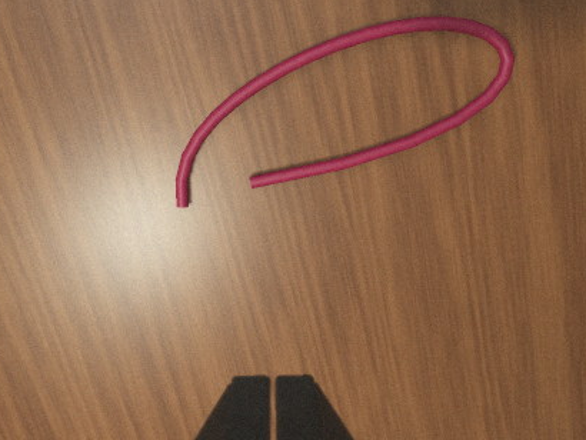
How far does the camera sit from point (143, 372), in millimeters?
307 millimeters
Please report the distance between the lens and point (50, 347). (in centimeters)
30.2 centimeters
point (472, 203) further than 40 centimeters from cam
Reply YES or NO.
NO
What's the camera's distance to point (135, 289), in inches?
11.5 inches
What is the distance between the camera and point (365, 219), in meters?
0.283 meters
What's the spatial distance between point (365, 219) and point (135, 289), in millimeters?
130 millimeters
